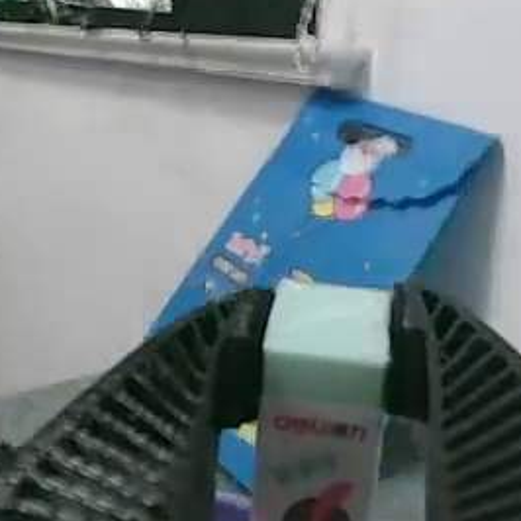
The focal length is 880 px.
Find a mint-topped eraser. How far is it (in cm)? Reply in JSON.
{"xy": [318, 465], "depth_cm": 12.2}
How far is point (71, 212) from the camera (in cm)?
99.7
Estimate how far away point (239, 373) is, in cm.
11.1
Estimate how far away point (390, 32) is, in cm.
65.6
